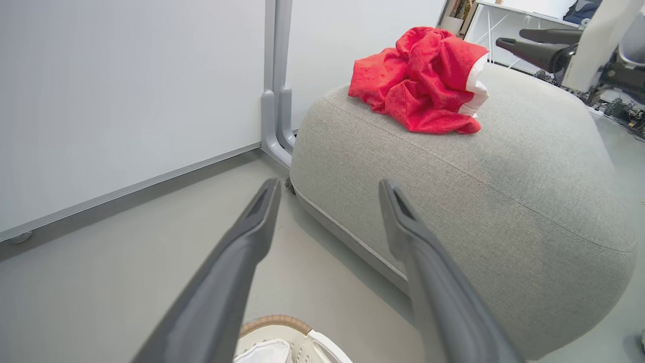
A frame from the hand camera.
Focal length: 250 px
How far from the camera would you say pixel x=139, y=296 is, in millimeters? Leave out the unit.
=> 433
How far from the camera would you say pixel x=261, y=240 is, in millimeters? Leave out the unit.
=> 81
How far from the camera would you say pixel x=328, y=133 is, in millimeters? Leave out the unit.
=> 448
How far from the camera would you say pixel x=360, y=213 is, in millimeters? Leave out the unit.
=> 444
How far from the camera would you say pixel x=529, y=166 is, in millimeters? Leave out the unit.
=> 334
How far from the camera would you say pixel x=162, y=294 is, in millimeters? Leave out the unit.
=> 443
